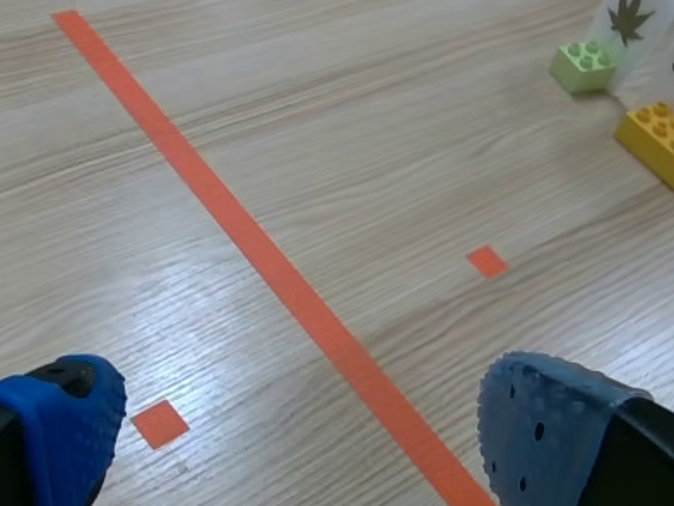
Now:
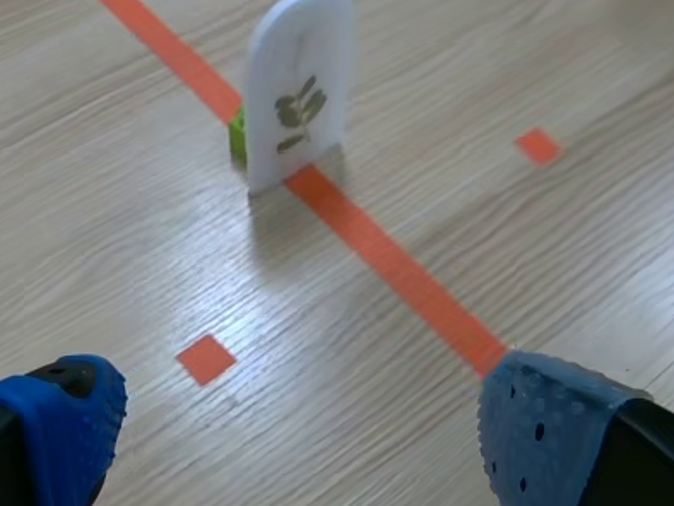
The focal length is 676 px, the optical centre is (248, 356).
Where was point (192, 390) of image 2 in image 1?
[144, 452]
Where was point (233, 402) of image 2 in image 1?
[183, 468]
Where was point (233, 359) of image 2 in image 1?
[186, 427]
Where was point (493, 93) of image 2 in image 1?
[450, 208]
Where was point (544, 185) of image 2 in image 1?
[489, 297]
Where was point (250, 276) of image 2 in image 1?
[210, 349]
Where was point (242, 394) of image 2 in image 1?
[192, 461]
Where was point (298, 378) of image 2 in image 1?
[247, 452]
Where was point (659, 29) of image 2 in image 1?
[597, 174]
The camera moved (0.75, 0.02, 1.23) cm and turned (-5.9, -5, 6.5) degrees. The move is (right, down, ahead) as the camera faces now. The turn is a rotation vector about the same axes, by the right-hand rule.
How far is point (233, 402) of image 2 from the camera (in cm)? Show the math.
In image 1: (183, 468)
Lens distortion: small
With the camera's turn undone = (183, 468) rotated by (5.9, 5, -6.5) degrees = (251, 400)
Shift in x = 251 − 233 = 18 px
Pixels from centre = 251 − 248 = 3 px
Depth = (focal length × move right − pixels from centre × move ahead) / shift = (676 × 0.75 − 3 × 1.23) / 18 = (507 − 3.69) / 18 = 503.31 / 18 = 28.0 cm
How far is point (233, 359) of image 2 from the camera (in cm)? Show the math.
In image 1: (186, 427)
Lens distortion: small
With the camera's turn undone = (186, 427) rotated by (5.9, 5, -6.5) degrees = (250, 360)
Shift in x = 250 − 233 = 17 px
Pixels from centre = 250 − 248 = 2 px
Depth = (focal length × move right − pixels from centre × move ahead) / shift = (676 × 0.75 − 2 × 1.23) / 17 = (507 − 2.46) / 17 = 504.54 / 17 = 29.7 cm
